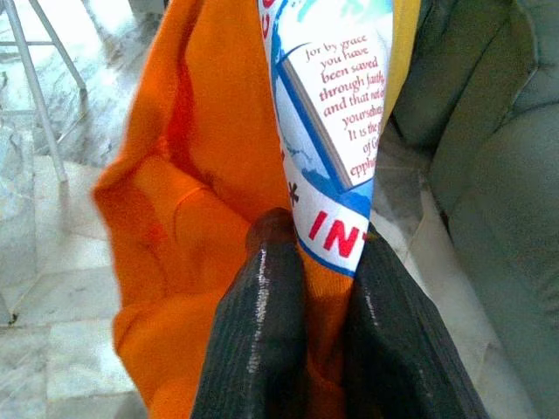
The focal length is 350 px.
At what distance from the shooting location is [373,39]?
0.061 m

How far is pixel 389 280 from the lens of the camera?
0.061 meters

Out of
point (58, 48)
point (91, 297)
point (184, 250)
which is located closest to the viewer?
point (184, 250)

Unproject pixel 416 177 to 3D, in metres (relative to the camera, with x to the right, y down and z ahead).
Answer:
(0.399, -0.079, 1.035)

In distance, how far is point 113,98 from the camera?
114.3 cm

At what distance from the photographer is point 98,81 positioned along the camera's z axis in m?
1.189

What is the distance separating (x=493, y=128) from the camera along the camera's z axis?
696mm

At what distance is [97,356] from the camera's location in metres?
0.714

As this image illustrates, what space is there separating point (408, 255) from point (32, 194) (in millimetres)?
967

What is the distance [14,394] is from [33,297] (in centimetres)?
19.2

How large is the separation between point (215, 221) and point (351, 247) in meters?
0.064

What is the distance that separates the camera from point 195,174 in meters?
0.129

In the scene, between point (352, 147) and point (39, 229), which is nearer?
point (352, 147)

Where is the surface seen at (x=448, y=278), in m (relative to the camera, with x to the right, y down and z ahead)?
(0.413, 0.179, 0.863)

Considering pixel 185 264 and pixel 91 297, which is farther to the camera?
pixel 91 297

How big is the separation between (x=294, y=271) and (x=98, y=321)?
2.717 ft

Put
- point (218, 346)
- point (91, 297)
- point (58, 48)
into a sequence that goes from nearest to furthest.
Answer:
1. point (218, 346)
2. point (91, 297)
3. point (58, 48)

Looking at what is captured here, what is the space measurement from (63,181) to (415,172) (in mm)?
980

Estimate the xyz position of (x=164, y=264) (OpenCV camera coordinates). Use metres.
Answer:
(-0.044, 0.023, 0.138)

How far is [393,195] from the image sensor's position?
985 millimetres

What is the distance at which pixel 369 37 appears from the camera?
61mm

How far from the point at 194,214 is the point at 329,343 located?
7.1cm

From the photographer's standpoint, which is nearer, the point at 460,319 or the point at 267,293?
the point at 267,293
